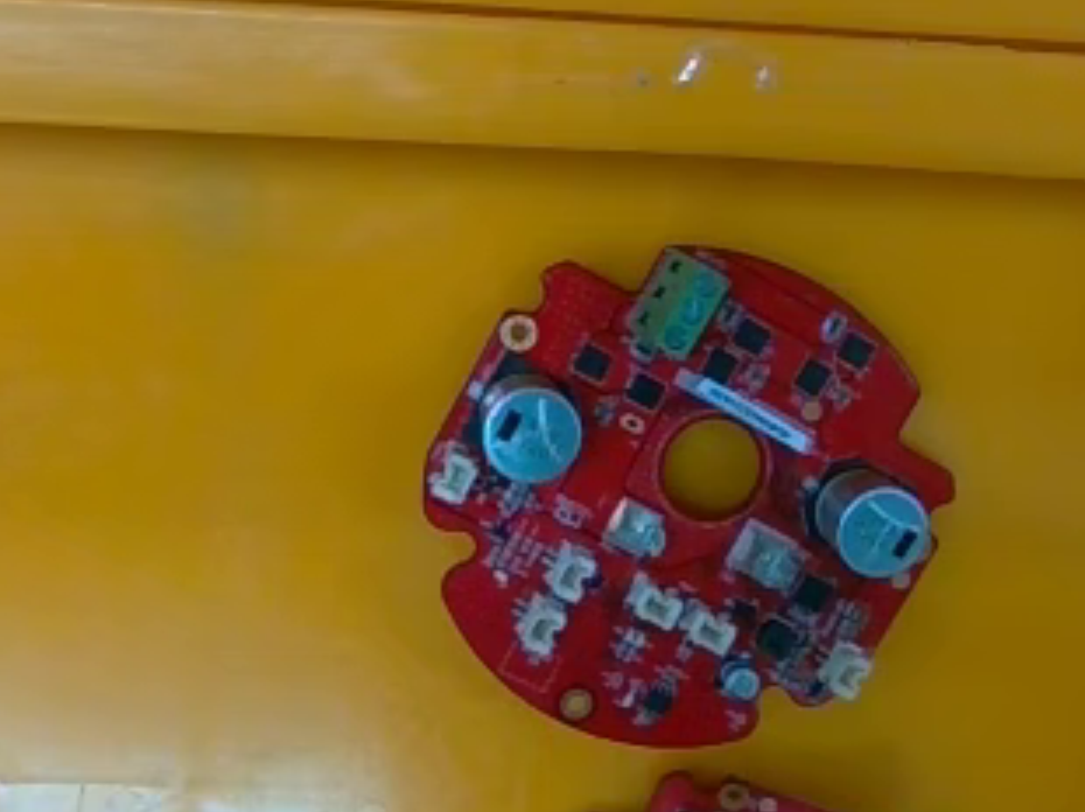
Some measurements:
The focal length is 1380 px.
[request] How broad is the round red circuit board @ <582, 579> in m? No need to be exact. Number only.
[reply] 0.09
